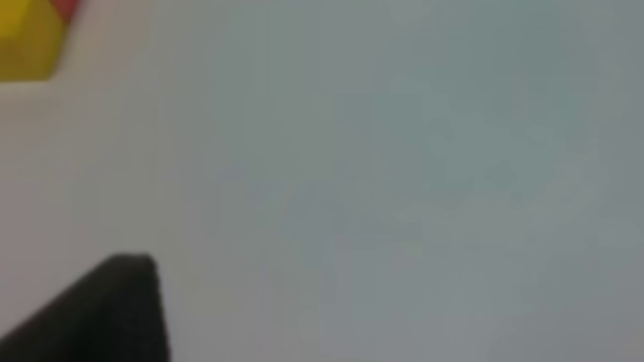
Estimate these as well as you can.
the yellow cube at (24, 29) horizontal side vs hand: left
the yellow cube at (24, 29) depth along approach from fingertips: 30.5 centimeters
